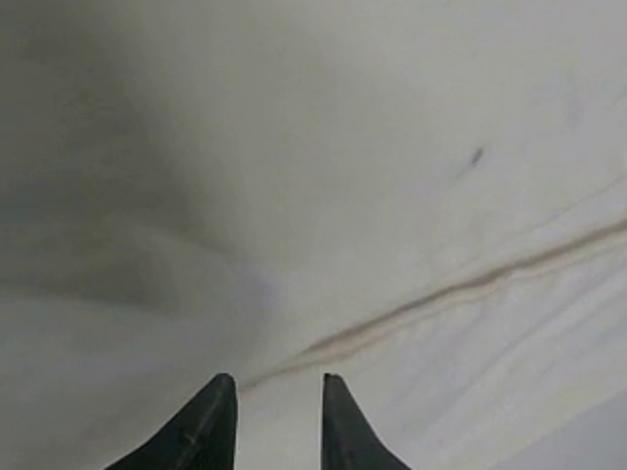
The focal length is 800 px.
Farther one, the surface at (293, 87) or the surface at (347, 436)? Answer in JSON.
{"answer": "surface at (293, 87)"}
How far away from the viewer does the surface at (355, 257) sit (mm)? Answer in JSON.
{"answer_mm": 182}
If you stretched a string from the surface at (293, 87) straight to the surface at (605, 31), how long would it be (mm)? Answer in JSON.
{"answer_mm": 80}
